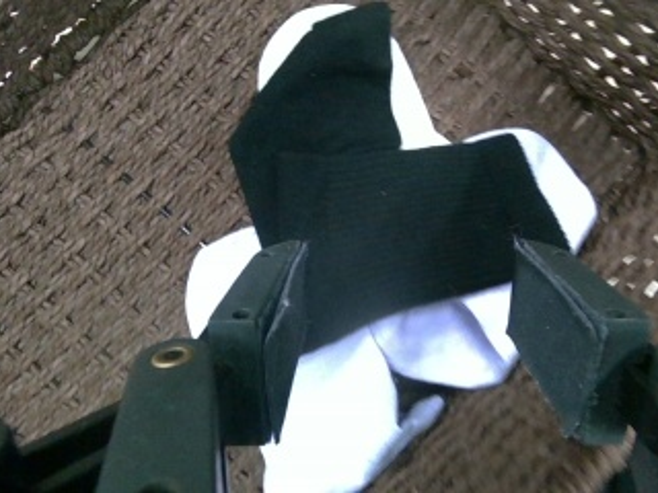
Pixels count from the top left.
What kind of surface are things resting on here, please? A brown woven surface
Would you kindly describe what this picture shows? Dark gripper jaws are positioned around a crumpled bundle of black and white fabric on a brown woven surface.
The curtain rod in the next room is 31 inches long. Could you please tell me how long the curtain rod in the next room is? The curtain rod is 31 inches long.
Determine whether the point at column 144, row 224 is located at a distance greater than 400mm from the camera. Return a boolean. False
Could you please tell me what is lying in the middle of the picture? Black and white fabric
